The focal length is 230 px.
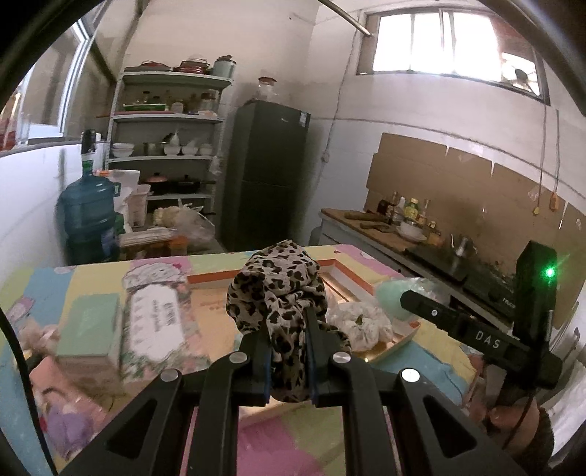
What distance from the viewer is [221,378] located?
0.212 feet

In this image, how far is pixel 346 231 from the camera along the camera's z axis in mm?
1183

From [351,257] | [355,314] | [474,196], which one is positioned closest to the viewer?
[355,314]

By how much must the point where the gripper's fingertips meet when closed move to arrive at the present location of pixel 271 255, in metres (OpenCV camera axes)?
(-0.011, -0.035, 0.006)

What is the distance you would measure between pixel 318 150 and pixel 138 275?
204.8cm

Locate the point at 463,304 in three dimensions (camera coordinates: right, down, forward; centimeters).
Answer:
(67.3, 18.9, 67.0)

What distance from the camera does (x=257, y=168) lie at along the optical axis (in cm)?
178.5

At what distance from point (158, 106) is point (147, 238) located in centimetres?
125.2

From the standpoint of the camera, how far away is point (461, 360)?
0.27 m

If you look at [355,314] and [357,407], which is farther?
[355,314]

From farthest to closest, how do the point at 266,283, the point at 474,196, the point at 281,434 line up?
the point at 474,196 > the point at 281,434 > the point at 266,283

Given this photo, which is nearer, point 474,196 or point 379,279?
point 379,279

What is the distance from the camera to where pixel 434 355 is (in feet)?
0.91

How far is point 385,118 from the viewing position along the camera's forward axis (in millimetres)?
1390

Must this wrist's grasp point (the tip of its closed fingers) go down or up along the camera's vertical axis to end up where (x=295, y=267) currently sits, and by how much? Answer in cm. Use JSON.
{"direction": "up", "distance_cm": 2.8}

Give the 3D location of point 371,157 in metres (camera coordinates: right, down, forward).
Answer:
(0.634, -0.771, 1.570)

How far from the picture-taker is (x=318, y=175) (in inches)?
80.53

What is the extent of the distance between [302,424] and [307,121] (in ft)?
6.82

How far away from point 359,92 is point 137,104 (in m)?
1.83

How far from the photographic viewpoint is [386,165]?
1.45m

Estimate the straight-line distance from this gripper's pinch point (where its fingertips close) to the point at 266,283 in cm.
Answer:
3.0

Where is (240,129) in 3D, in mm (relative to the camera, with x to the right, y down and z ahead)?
(-452, -1137, 1757)

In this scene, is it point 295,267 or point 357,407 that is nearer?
point 357,407

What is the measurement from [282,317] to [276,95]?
2379 mm

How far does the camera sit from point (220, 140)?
163.5 centimetres

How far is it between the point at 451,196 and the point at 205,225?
4.662ft

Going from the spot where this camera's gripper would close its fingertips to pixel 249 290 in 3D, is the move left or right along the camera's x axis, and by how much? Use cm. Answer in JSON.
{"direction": "left", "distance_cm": 2.2}
